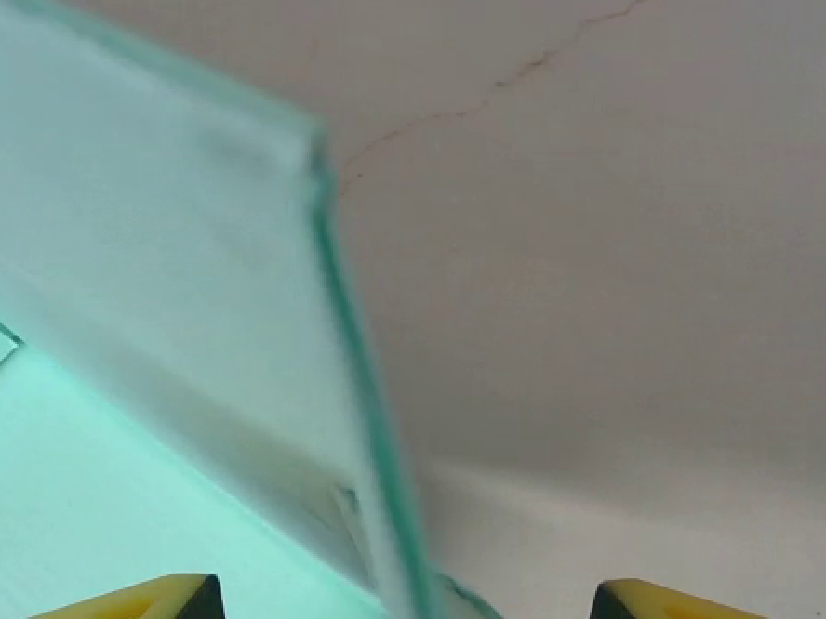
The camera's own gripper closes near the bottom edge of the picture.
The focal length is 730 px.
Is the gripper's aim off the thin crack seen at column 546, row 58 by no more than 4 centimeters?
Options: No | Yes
No
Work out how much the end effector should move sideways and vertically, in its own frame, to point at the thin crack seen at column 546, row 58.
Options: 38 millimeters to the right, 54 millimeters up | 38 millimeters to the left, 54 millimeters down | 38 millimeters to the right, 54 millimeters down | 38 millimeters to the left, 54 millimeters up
38 millimeters to the right, 54 millimeters up
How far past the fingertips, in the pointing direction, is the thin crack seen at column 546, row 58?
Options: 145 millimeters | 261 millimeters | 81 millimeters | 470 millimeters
145 millimeters
